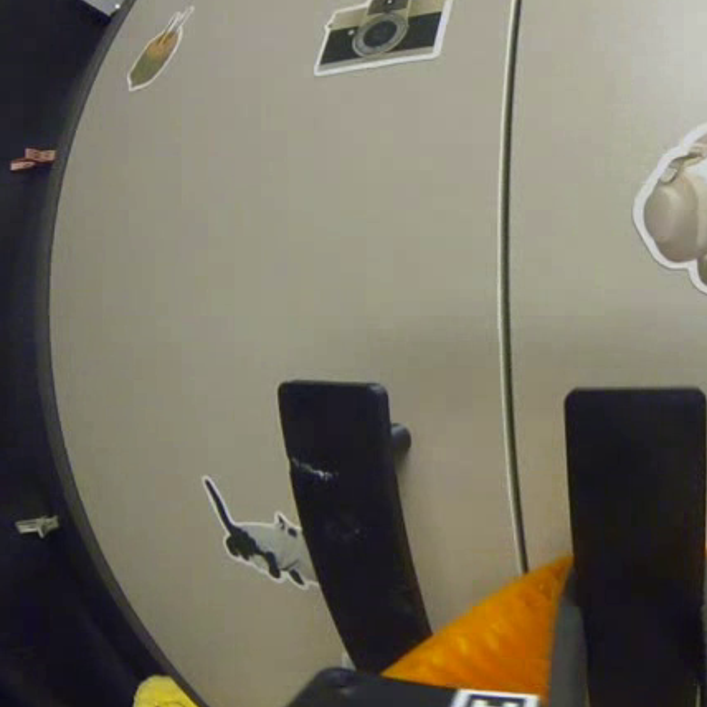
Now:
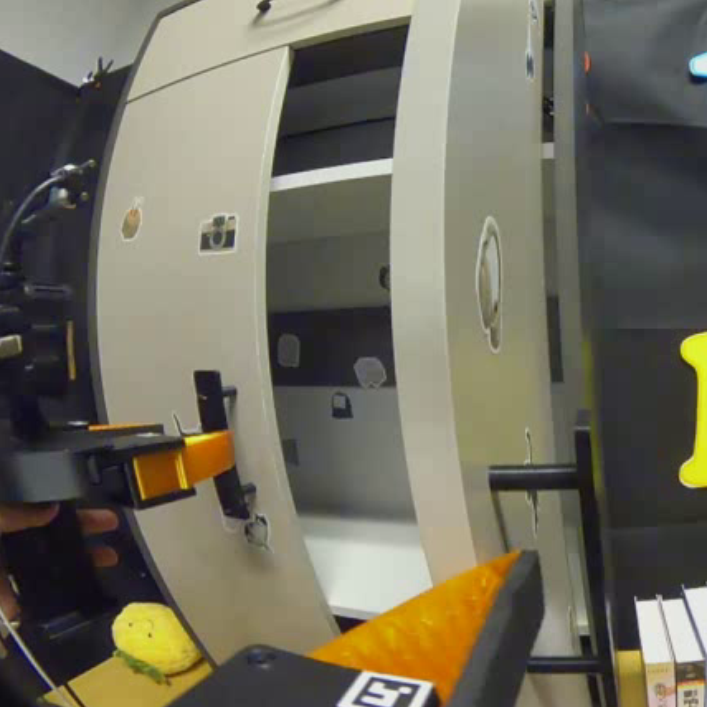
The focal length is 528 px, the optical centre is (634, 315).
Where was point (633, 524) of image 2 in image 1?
out of view
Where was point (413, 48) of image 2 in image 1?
moved
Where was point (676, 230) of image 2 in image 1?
out of view
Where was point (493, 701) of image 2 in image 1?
on the gripper
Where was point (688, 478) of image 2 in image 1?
out of view
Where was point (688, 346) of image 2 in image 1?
out of view
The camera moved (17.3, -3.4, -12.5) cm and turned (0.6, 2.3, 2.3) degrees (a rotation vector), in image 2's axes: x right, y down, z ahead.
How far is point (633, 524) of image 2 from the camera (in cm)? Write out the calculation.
Match in image 1: out of view, so can't triangulate
Depth by eye ≈ 83.5 cm
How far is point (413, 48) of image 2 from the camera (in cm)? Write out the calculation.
Match in image 1: it moved, so can't triangulate
Depth by eye ≈ 13.1 cm
